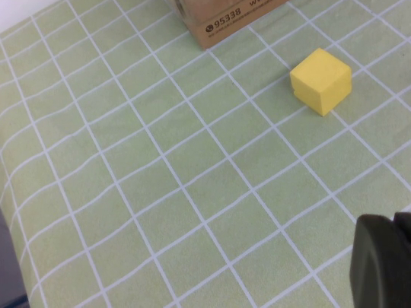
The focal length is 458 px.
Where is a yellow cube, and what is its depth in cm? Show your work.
Pixel: (319, 80)
Endpoints: (302, 61), (342, 100)
Size in pixels = sqrt((342 - 302)**2 + (100 - 61)**2) = 56 px
Physical size ~ 4.9 cm
Distance = focal length * physical size / size in pixels = 458 * 4.9 / 56 = 40.1 cm
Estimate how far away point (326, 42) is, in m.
0.445
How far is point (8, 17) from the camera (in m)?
0.584
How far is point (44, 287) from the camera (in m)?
0.385
